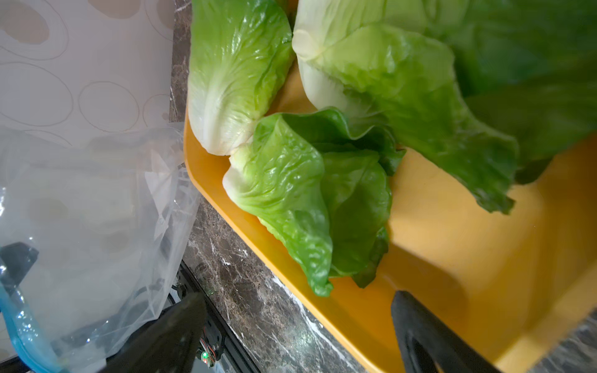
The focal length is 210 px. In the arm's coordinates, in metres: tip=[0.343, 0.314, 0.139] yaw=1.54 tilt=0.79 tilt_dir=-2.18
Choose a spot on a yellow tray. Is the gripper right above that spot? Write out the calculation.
Yellow tray: pixel (500, 273)
Where the gripper would land: (344, 270)
Gap right in the image ≈ 0.073 m
Gap up in the image ≈ -0.002 m
Image right, in the arm's axes = (cos(yaw), sin(yaw)) = (cos(1.54), sin(1.54)) = (0.031, 1.000)
Image up, in the arm's axes = (-sin(yaw), cos(yaw)) = (-1.000, 0.031)
Move = gap right * image right + gap up * image up = 0.073 * (0.031, 1.000) + (-0.002) * (-1.000, 0.031) = (0.004, 0.073) m
New position = tip + move = (0.343, 0.314) + (0.004, 0.073) = (0.347, 0.387) m
Length of the move = sqrt(0.004^2 + 0.073^2) = 0.073 m
Lined up (within 0.02 m)? 0.073 >= 0.02, so no
